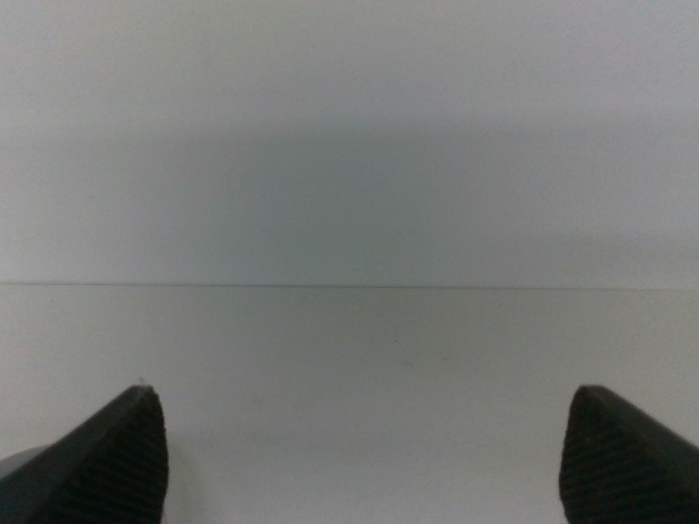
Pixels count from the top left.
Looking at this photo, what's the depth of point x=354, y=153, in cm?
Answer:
55.9 cm.
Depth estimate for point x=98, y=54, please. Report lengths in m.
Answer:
0.526 m.
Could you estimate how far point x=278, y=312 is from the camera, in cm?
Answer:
63.6 cm.
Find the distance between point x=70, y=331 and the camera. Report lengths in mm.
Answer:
636 mm.
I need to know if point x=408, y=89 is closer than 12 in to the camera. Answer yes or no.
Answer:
No.
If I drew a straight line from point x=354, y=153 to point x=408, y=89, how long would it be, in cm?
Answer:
7.3 cm.
